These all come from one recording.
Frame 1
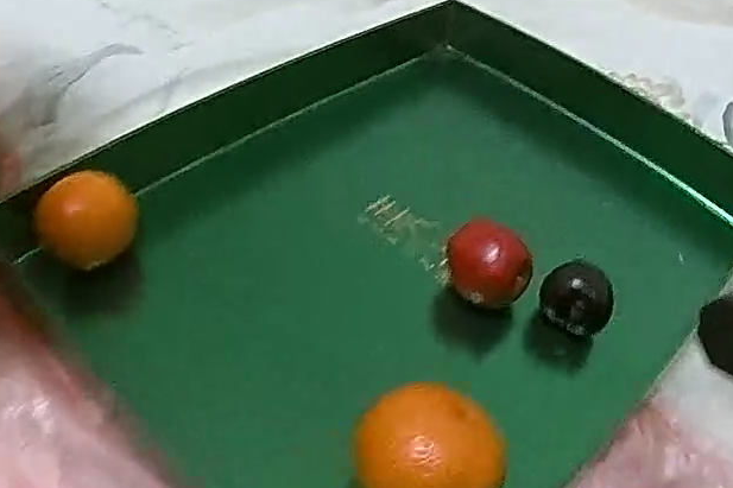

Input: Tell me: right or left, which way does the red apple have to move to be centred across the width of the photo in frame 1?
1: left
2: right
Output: 1: left
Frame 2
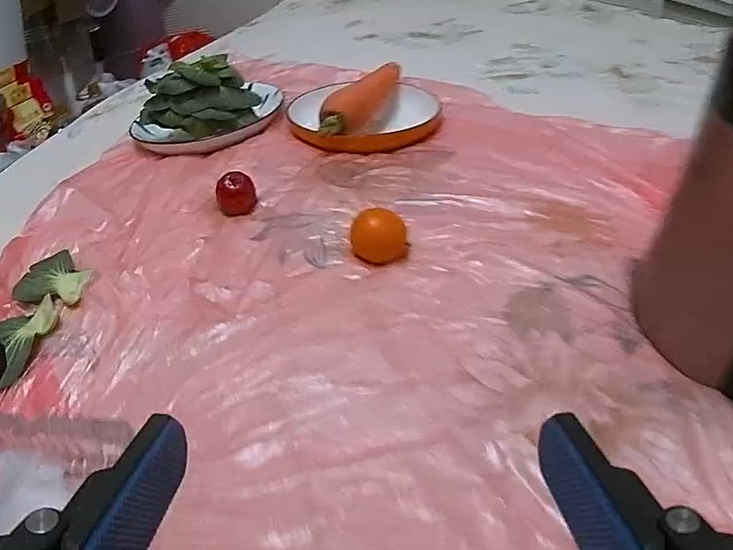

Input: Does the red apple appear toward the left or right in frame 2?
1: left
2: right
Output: 1: left
